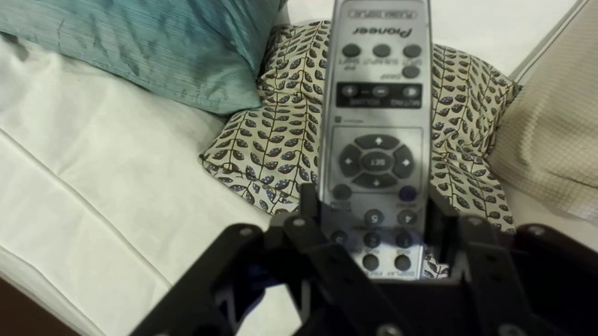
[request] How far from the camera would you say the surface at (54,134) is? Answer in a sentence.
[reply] It's roughly 431 mm from the lens.
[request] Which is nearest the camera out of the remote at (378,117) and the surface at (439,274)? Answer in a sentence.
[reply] The remote at (378,117) is nearer the lens.
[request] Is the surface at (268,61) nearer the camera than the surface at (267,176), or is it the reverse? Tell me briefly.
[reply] Going with the surface at (267,176).
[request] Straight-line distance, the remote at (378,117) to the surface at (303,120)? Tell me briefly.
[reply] Best guess: 348 mm.
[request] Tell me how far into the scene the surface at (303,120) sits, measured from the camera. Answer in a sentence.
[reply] The camera is 486 mm from the surface at (303,120).
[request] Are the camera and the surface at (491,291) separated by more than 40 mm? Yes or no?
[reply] yes
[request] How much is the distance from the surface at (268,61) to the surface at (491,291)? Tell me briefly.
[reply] 564 mm
